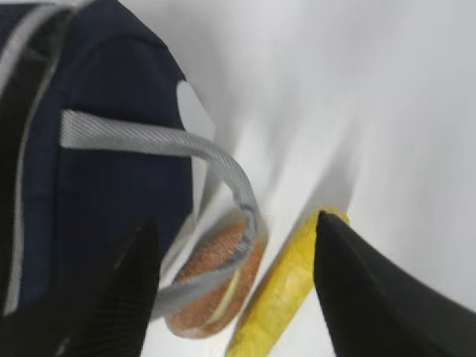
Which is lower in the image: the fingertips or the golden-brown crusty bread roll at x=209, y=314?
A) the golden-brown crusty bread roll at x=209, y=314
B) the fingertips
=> A)
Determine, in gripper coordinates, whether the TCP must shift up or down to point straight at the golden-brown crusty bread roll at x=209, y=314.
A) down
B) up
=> A)
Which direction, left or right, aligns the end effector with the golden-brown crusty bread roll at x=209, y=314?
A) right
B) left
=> B)
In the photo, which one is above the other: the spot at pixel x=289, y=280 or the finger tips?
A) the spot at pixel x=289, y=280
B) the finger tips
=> B)
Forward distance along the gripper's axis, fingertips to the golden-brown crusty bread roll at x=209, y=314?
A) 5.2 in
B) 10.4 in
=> A)
